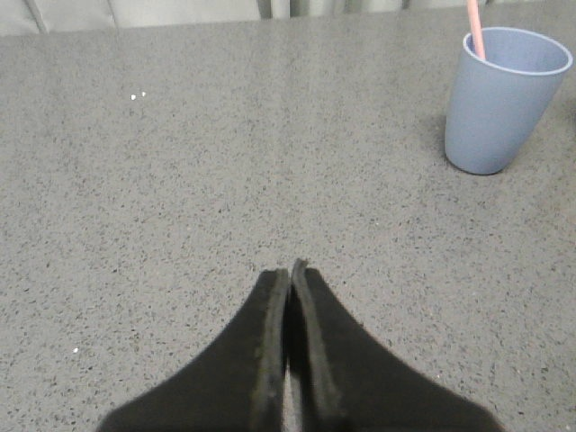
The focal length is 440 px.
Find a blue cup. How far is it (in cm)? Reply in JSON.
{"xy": [502, 92], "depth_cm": 32.5}
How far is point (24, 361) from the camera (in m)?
0.265
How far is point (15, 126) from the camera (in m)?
0.438
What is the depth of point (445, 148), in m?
0.404
